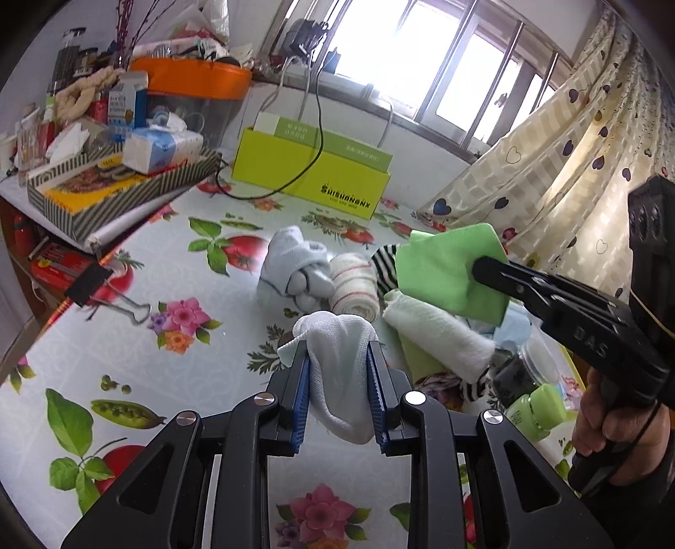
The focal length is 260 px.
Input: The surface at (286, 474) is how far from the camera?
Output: Around 12.4 centimetres.
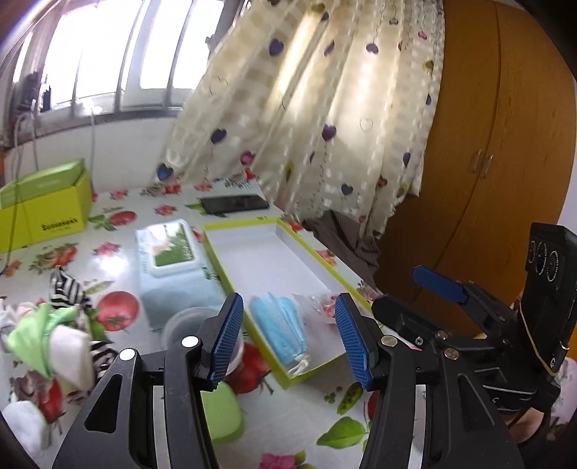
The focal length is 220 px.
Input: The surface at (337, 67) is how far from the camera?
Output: Around 46.5 centimetres.
